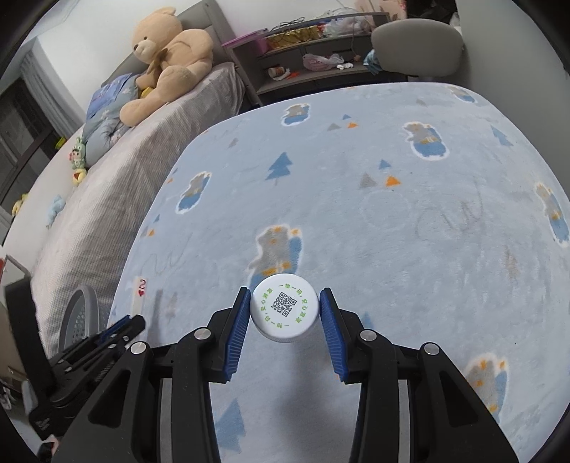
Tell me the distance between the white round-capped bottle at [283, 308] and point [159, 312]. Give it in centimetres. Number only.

18.7

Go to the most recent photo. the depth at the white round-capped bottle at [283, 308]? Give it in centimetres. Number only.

11.5

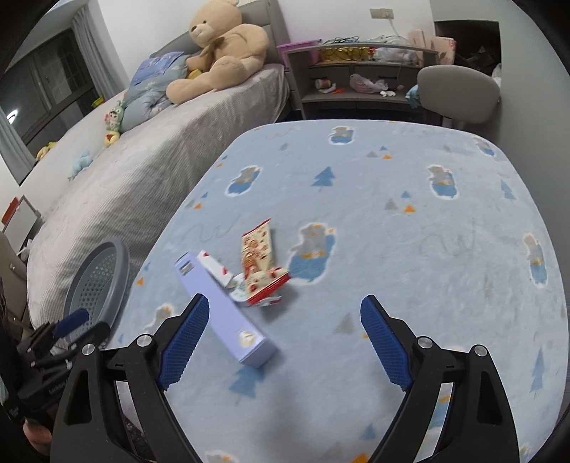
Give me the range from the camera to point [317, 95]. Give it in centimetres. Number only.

106.8

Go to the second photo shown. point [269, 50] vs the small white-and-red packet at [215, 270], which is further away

point [269, 50]

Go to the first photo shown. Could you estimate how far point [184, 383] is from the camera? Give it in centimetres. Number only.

5.0

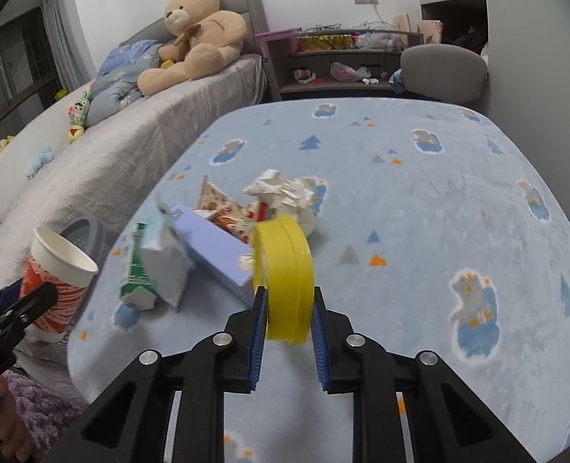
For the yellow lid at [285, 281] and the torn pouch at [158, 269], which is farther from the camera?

torn pouch

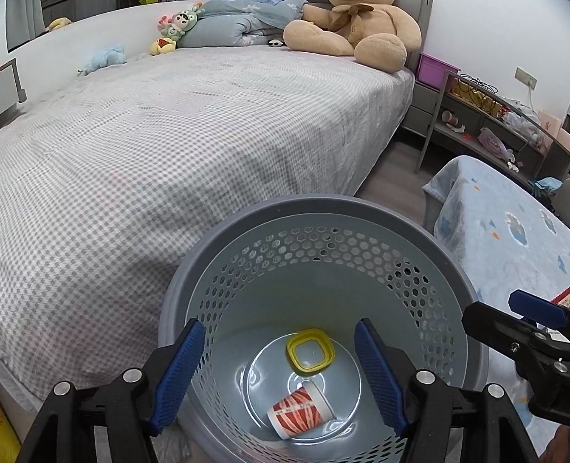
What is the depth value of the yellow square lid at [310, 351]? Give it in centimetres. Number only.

39.4

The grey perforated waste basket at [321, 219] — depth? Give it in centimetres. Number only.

27.5

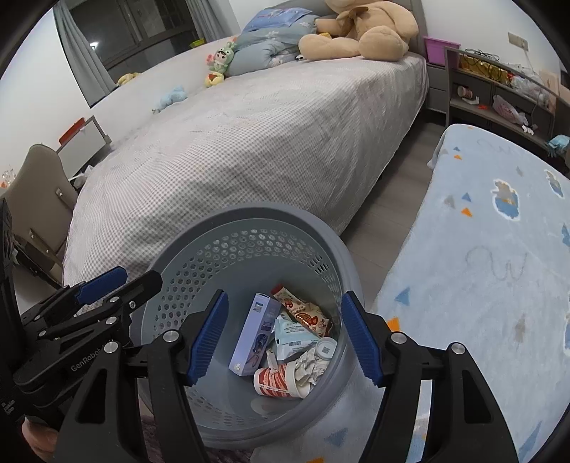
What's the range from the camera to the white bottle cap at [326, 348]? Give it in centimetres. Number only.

31.8

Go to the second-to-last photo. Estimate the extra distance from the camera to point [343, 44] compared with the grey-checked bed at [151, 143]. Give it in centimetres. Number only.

83.2

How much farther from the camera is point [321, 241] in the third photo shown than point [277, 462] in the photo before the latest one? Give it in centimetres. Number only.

11.7

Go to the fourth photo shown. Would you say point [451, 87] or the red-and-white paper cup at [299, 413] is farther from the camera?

point [451, 87]

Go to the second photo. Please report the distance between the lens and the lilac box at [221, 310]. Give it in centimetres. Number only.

19.2

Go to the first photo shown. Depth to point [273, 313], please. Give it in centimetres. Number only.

11.3

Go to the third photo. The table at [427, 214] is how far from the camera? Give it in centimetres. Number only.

23.6

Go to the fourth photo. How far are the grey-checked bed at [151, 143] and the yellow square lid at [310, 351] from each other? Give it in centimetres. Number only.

37.8

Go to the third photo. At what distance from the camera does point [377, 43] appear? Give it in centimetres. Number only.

107.8

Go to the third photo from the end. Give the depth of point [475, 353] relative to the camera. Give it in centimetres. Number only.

13.0

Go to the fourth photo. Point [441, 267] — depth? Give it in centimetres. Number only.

21.9

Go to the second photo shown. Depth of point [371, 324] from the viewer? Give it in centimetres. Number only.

9.9

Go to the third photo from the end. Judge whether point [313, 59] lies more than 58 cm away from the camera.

yes

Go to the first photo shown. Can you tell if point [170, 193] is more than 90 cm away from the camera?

no

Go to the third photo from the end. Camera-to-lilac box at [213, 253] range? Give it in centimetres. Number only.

19.8

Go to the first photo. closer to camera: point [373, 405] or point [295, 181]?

point [373, 405]

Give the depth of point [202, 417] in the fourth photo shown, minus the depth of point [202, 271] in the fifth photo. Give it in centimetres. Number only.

-18.9

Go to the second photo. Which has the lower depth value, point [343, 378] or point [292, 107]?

point [343, 378]

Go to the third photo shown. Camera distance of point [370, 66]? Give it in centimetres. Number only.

116.1

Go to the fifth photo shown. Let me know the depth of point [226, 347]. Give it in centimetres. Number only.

36.0

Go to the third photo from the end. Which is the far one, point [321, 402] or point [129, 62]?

point [129, 62]

